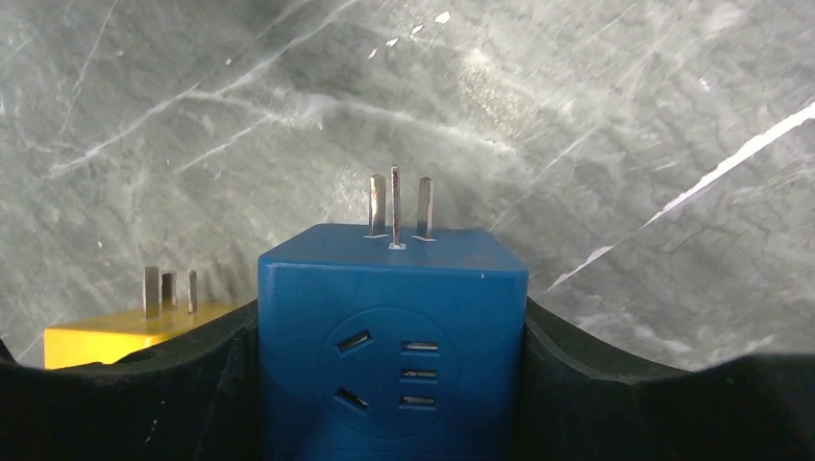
gap between jaw tips and the blue cube plug at column 384, row 270?
Answer: 2.4 inches
Under 6.3 inches from my fingertips to the yellow cube plug at column 95, row 344? (Y/N)
Answer: Y
